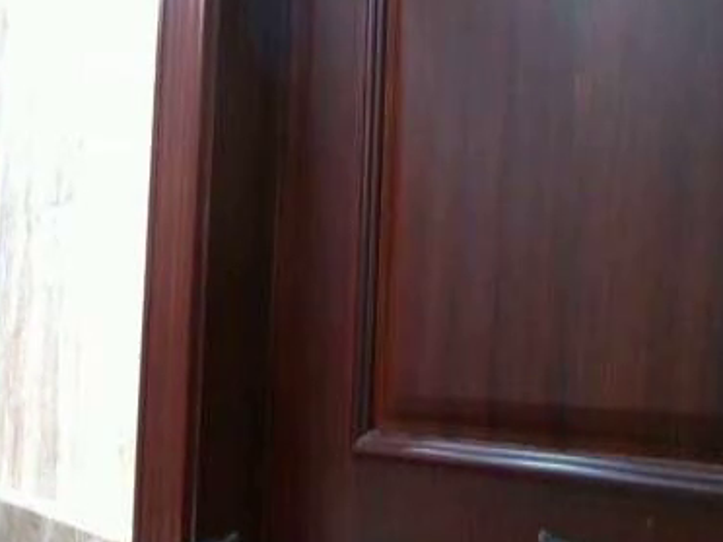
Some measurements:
> Check which of pixel [288, 290] and pixel [510, 335] is farther from the camera.
pixel [288, 290]
> Roughly how far is pixel [710, 4] from pixel [226, 338] in the actual scene (cm)?
48
> Judging from the image, how far is pixel [378, 511] from pixel [512, 375] (cm)?
16
> Could you work out the distance between pixel [288, 290] and pixel [510, 335] (cm)?
26
> Compute the depth difference, pixel [300, 513] minus pixel [710, 4]. Give it in cm.
16
